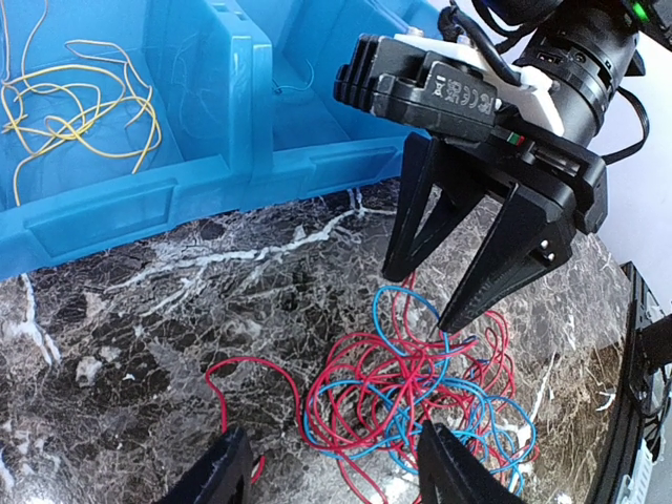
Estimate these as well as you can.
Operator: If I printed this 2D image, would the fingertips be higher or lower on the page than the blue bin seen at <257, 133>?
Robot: Lower
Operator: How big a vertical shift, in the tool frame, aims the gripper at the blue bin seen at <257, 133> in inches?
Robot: Up: 2.8 inches
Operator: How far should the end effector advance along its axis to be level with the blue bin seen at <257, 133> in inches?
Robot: Around 4.5 inches
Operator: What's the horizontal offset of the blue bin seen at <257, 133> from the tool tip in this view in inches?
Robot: Left: 1.5 inches
